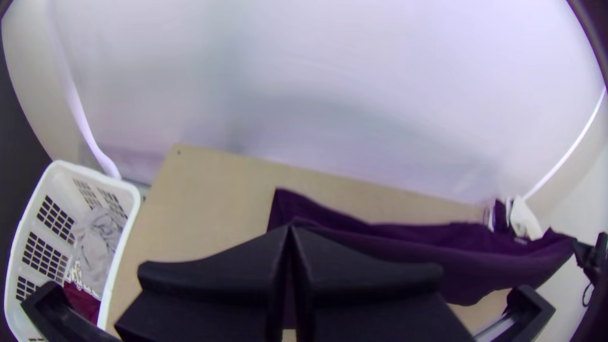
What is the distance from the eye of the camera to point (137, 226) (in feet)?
1.077

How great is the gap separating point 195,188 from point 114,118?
1.273ft

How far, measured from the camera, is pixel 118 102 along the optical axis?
0.432 metres

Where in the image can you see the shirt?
[411, 253]

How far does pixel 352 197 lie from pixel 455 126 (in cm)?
33.6

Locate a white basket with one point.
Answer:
(131,202)

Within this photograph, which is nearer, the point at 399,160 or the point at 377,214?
the point at 377,214

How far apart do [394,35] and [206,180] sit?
0.458 metres

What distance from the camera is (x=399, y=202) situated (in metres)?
0.474

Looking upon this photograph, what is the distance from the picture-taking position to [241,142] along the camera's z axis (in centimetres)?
55.2

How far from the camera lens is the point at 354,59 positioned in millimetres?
357

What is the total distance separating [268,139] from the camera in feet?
1.768

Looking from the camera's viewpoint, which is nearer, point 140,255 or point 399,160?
point 140,255

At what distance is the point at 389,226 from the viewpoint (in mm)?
428

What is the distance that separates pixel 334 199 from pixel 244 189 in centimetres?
18.6

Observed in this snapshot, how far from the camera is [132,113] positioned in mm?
465

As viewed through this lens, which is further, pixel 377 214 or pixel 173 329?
pixel 377 214

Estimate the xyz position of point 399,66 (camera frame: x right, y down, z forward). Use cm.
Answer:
(21.5, -21.1, 34.9)

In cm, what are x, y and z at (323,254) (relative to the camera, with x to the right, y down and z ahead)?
(1.0, 2.4, 6.1)
